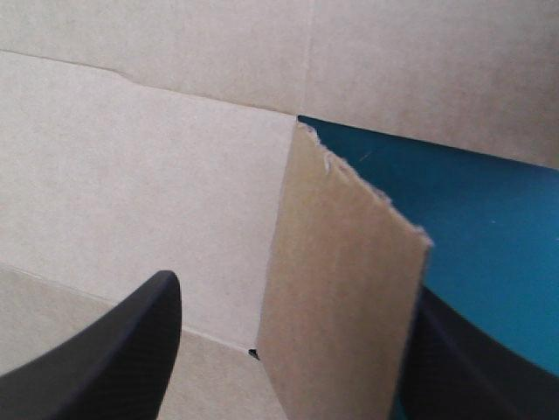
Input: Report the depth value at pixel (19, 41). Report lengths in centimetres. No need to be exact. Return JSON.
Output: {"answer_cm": 20}
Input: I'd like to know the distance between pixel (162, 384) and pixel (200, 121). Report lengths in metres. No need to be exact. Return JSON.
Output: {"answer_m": 0.10}
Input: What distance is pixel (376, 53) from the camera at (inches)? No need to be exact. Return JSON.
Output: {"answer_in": 6}
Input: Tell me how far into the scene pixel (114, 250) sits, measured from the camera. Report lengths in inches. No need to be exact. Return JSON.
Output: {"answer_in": 9}
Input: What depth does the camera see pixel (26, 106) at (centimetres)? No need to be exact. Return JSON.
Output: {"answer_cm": 21}
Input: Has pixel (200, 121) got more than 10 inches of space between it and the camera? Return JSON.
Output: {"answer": false}
